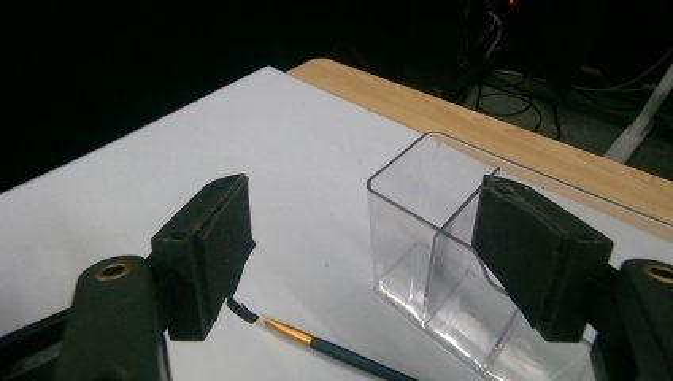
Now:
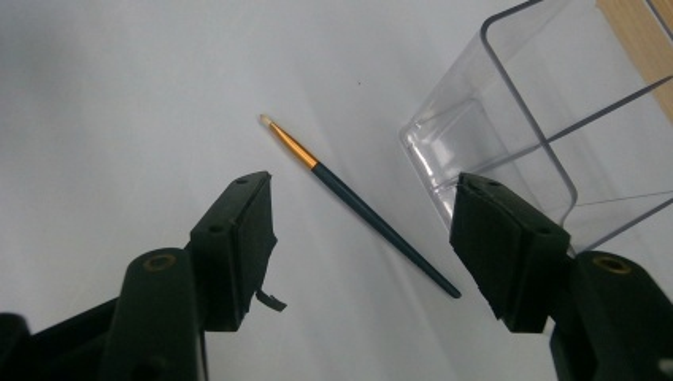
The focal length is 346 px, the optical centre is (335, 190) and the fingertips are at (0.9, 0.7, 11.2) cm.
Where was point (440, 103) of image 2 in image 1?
[390, 254]
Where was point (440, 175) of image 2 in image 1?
[423, 311]
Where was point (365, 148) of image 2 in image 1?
[349, 311]
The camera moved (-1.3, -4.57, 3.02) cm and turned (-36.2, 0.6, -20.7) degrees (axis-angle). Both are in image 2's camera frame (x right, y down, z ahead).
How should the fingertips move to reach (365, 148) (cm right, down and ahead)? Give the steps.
Match in image 1: (349, 311)
Lens distortion: small
Corrected for the turn = (349, 311) rotated by (36.2, -0.6, 20.7) degrees = (342, 86)
Parallax in y = 86 − 148 = -62 px
Pixels from centre = 86 − 190 = -104 px
Depth = (focal length × move down − pixels from centre × move ahead) / parallax = (346 × (-4.57) − (-104) × 3.02) / (-62) = (-1581.22 − (-314.08)) / (-62) = -1267.14 / (-62) = 20.4 cm
Right of the camera = (x − centre x) × depth / focal length = (365 − 335) × 20.4 / 346 = 1.8 cm
Down from the camera = (y − centre y) × depth / focal length = (148 − 190) × 20.4 / 346 = -2.5 cm
From the fingertips = (right, down, depth) − fingertips = (1.8, -2.5, 20.4) − (0.9, 0.7, 11.2) = (0.9, -3.2, 9.2) cm
Is that point where the fingertips would close? no
